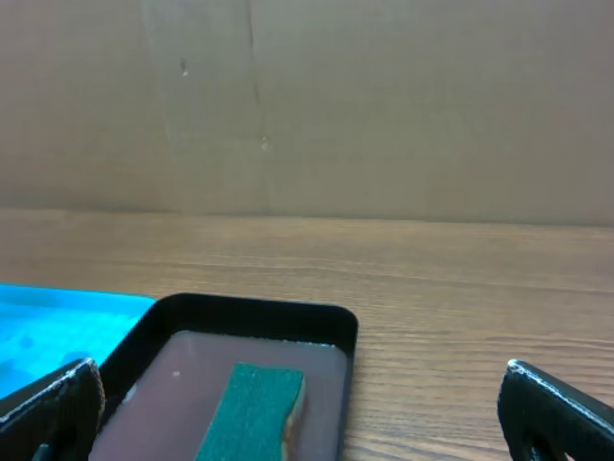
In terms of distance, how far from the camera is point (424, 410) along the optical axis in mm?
310

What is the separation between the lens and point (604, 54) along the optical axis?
1.581 ft

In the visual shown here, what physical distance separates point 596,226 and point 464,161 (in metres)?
0.205

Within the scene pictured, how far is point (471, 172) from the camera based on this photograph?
573mm

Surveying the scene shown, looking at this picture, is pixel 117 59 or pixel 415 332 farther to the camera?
pixel 117 59

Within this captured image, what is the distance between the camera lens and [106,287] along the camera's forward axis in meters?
0.482

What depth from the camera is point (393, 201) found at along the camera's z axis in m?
0.613

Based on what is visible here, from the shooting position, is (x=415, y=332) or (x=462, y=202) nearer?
(x=415, y=332)

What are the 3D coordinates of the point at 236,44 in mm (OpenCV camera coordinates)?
(-94, -246, 544)

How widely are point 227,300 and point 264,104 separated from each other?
31.1cm

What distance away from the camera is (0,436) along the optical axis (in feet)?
0.208

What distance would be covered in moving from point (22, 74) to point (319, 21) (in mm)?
470

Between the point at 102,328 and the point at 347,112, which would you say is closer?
the point at 102,328

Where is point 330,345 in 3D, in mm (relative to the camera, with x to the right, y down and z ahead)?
(21, 102, 370)

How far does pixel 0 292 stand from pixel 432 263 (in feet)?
1.645

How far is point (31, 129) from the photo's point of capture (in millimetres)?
672

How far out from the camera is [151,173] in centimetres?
66.2
